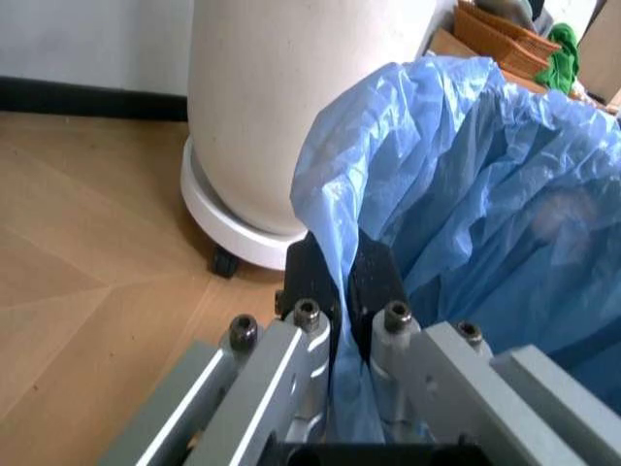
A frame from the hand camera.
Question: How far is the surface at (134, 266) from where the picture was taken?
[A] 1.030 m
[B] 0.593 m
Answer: [B] 0.593 m

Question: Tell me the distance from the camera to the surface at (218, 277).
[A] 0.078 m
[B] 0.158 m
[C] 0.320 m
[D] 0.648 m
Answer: [D] 0.648 m

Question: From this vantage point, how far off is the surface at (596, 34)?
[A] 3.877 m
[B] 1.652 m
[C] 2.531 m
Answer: [B] 1.652 m

